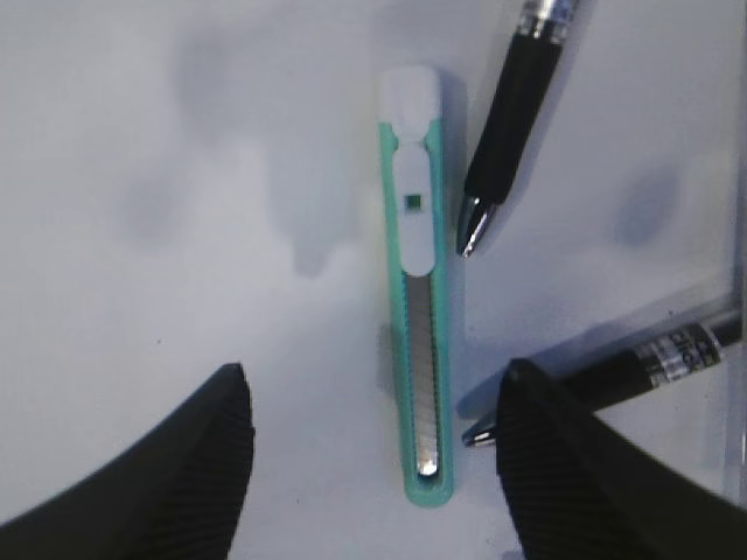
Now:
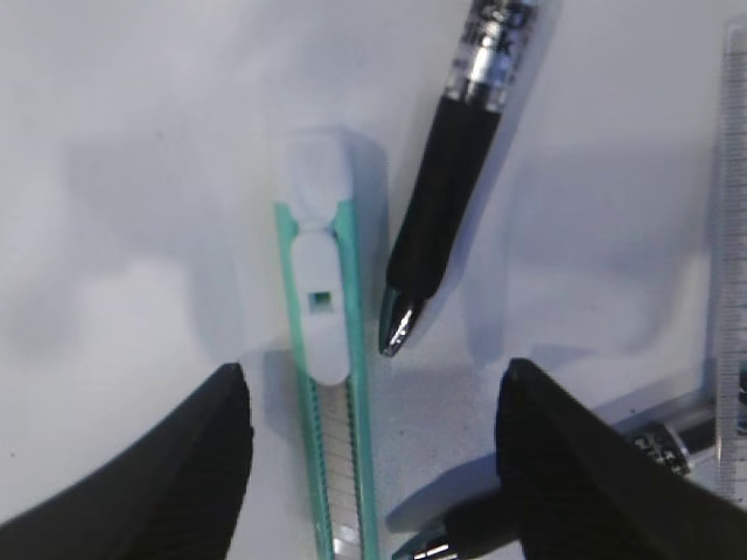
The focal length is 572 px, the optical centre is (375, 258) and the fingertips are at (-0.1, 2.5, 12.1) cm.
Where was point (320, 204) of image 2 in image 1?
[415, 123]
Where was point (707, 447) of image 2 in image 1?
[736, 341]
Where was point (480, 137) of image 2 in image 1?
[545, 66]
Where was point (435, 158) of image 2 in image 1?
[508, 84]
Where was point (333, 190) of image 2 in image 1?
[426, 111]
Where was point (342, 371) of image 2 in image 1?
[428, 265]
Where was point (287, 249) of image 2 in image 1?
[389, 161]
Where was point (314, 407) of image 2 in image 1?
[404, 297]
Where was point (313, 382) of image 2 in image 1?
[404, 274]
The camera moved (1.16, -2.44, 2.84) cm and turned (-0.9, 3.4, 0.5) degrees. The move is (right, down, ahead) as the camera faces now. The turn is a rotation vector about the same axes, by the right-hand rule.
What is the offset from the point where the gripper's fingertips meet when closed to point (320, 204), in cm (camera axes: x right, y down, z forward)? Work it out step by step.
In image 1: (415, 123)
Lens distortion: small
With the camera's turn undone = (415, 123) rotated by (0.9, -3.4, -0.5) degrees = (380, 114)
Parallax in y = 114 - 204 = -90 px
Pixels from centre = 114 - 258 = -144 px
Depth = (focal length * move down - pixels from centre * move ahead) / parallax = (572 * (-2.44) - (-144) * 2.84) / (-90) = (-1395.68 - (-408.96)) / (-90) = -986.72 / (-90) = 11.0 cm
Right of the camera = (x - centre x) * depth / focal length = (320 - 375) * 11.0 / 572 = -1.1 cm
Down from the camera = (y - centre y) * depth / focal length = (204 - 258) * 11.0 / 572 = -1.0 cm
Offset = (right, down, depth) - fingertips = (-1.1, -1.0, 11.0) - (-0.1, 2.5, 12.1) = (-1.0, -3.5, -1.1) cm
Between the fingers? no
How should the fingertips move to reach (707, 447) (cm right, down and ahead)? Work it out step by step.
In image 1: (736, 341)
Lens distortion: small
With the camera's turn undone = (736, 341) rotated by (0.9, -3.4, -0.5) degrees = (690, 326)
Parallax in y = 326 - 447 = -121 px
Pixels from centre = 326 - 258 = 68 px
Depth = (focal length * move down - pixels from centre * move ahead) / parallax = (572 * (-2.44) - 68 * 2.84) / (-121) = (-1395.68 - 193.12) / (-121) = -1588.8 / (-121) = 13.1 cm
Right of the camera = (x - centre x) * depth / focal length = (707 - 375) * 13.1 / 572 = 7.6 cm
Down from the camera = (y - centre y) * depth / focal length = (447 - 258) * 13.1 / 572 = 4.3 cm
Offset = (right, down, depth) - fingertips = (7.6, 4.3, 13.1) - (-0.1, 2.5, 12.1) = (7.7, 1.8, 1.0) cm
Between the fingers? no
